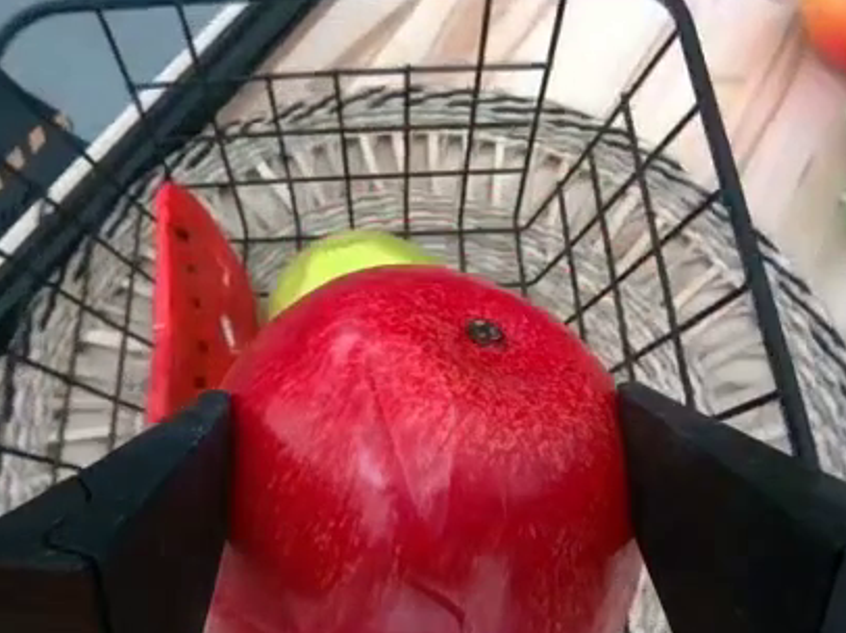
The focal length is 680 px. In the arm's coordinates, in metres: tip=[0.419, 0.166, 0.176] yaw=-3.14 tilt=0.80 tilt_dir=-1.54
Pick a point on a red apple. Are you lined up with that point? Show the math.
Red apple: pixel (424, 467)
Where the gripper would land if lowered vertically: (417, 421)
Error right in the image ≈ 0.000 m
Error up in the image ≈ -0.011 m
Image right, in the arm's axes = (cos(yaw), sin(yaw)) = (cos(-3.14), sin(-3.14)) = (-1.000, -0.002)
Image up, in the arm's axes = (-sin(yaw), cos(yaw)) = (0.002, -1.000)
Move = error right × image right + error up × image up = 0.000 × (-1.000, -0.002) + (-0.011) × (0.002, -1.000) = (0.000, 0.011) m
Goal = tip + move = (0.419, 0.166) + (0.000, 0.011) = (0.419, 0.177) m
Length of the move = √(0.000² + 0.011²) = 0.011 m
Lined up (within 0.02 m)? 0.011 < 0.02, so yes
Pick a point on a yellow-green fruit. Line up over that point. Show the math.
Yellow-green fruit: pixel (346, 255)
Where the gripper would land if lowered vertically: (417, 421)
Error right in the image ≈ -0.017 m
Error up in the image ≈ 0.091 m
Image right, in the arm's axes = (cos(yaw), sin(yaw)) = (cos(-3.14), sin(-3.14)) = (-1.000, -0.002)
Image up, in the arm's axes = (-sin(yaw), cos(yaw)) = (0.002, -1.000)
Move = error right × image right + error up × image up = -0.017 × (-1.000, -0.002) + 0.091 × (0.002, -1.000) = (0.017, -0.091) m
Goal = tip + move = (0.419, 0.166) + (0.017, -0.091) = (0.436, 0.075) m
Length of the move = √(0.017² + (-0.091)²) = 0.093 m
Lined up before the move (within 0.02 m)? 0.093 ≥ 0.02, so no
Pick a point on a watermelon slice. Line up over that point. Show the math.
Watermelon slice: pixel (192, 309)
Where the gripper would land if lowered vertically: (417, 421)
Error right in the image ≈ -0.074 m
Error up in the image ≈ 0.075 m
Image right, in the arm's axes = (cos(yaw), sin(yaw)) = (cos(-3.14), sin(-3.14)) = (-1.000, -0.002)
Image up, in the arm's axes = (-sin(yaw), cos(yaw)) = (0.002, -1.000)
Move = error right × image right + error up × image up = -0.074 × (-1.000, -0.002) + 0.075 × (0.002, -1.000) = (0.074, -0.075) m
Goal = tip + move = (0.419, 0.166) + (0.074, -0.075) = (0.493, 0.091) m
Length of the move = √(0.074² + (-0.075)²) = 0.105 m
Lined up before the move (within 0.02 m)? 0.105 ≥ 0.02, so no
